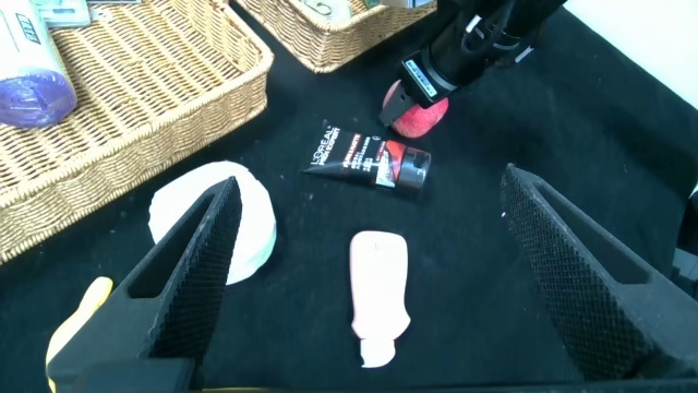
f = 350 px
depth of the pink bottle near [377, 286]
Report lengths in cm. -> 30.7 centimetres
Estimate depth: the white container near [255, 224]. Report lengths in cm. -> 29.8 centimetres
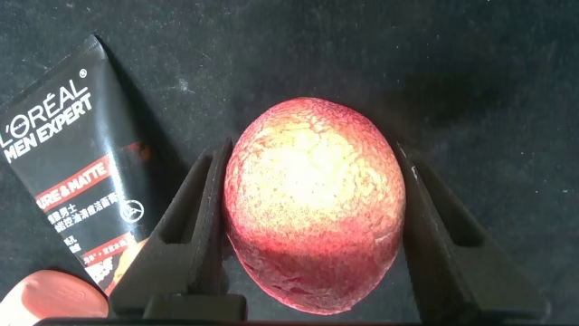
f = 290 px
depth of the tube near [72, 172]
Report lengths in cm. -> 12.0 centimetres
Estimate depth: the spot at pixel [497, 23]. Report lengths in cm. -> 10.5 centimetres
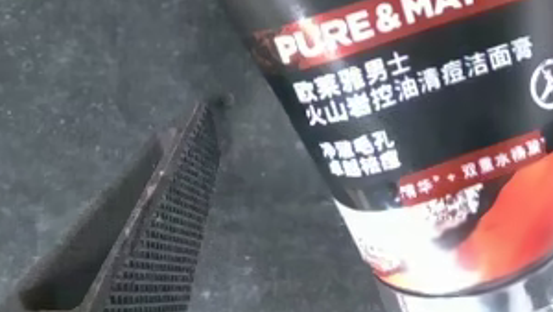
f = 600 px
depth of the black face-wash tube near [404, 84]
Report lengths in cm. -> 10.1 centimetres
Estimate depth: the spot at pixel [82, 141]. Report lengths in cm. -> 13.7 centimetres
